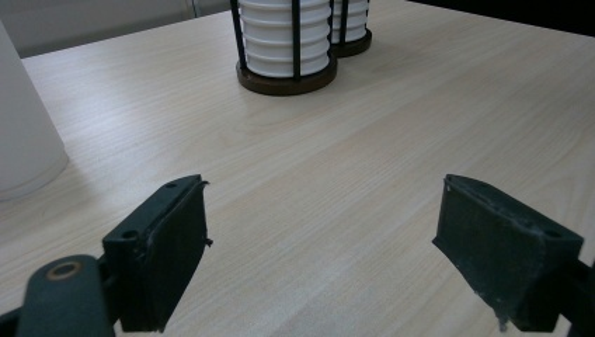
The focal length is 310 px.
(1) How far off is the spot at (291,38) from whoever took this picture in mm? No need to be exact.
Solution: 265 millimetres
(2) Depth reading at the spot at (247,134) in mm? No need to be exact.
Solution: 248 millimetres
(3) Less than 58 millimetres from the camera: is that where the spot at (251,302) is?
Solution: No
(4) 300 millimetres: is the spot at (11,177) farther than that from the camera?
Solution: No
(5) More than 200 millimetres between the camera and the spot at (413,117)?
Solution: Yes
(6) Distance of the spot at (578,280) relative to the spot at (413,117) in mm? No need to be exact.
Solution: 211 millimetres
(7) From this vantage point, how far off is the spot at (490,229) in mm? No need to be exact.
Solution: 75 millimetres
